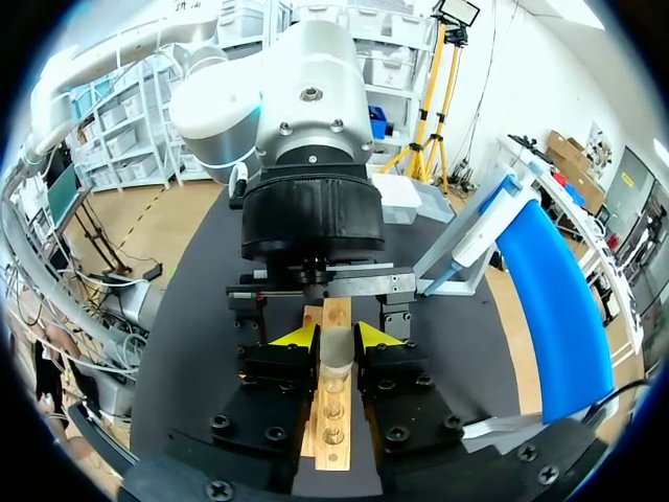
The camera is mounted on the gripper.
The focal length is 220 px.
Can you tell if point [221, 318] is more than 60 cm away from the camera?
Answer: no
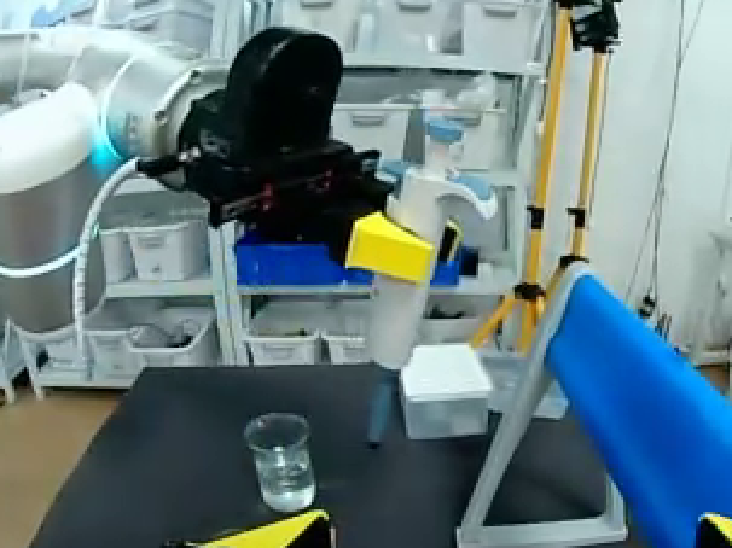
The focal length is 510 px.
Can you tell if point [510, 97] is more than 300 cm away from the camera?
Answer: no
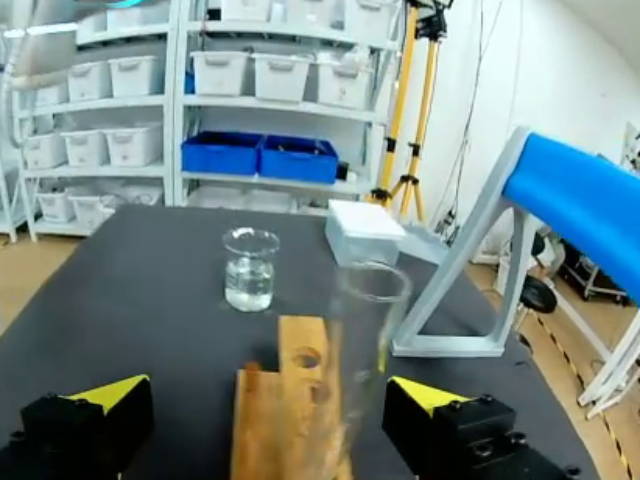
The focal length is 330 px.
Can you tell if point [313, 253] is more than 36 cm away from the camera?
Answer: yes
